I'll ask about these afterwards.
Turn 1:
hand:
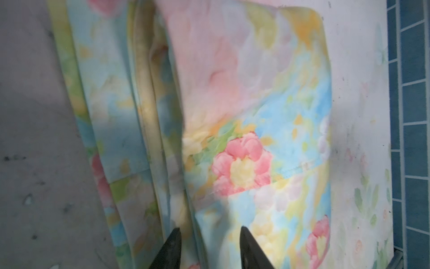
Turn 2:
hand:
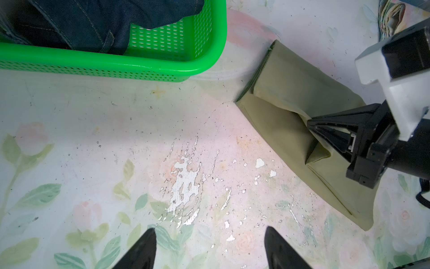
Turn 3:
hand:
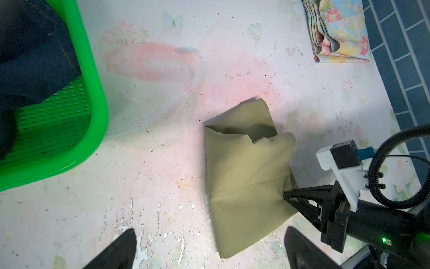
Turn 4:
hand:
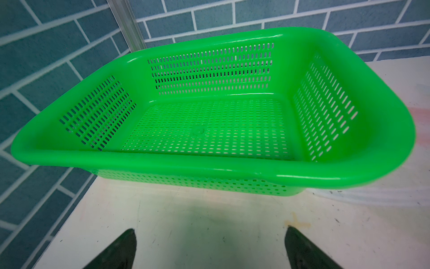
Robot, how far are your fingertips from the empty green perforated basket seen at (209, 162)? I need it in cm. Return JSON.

{"estimate_cm": 4.0}

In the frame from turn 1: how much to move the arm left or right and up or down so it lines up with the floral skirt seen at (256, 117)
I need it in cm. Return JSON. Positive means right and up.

{"right_cm": 3.1, "up_cm": 5.9}

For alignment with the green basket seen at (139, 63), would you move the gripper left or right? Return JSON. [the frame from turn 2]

{"estimate": "left"}

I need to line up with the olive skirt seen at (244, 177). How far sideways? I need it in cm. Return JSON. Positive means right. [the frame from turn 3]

{"right_cm": 6.5}

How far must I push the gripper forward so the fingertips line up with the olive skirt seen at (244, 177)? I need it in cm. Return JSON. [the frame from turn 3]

{"estimate_cm": 16.0}

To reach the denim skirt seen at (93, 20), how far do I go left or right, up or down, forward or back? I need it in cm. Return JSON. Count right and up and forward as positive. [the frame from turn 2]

{"right_cm": -14.1, "up_cm": 13.2, "forward_cm": 17.1}

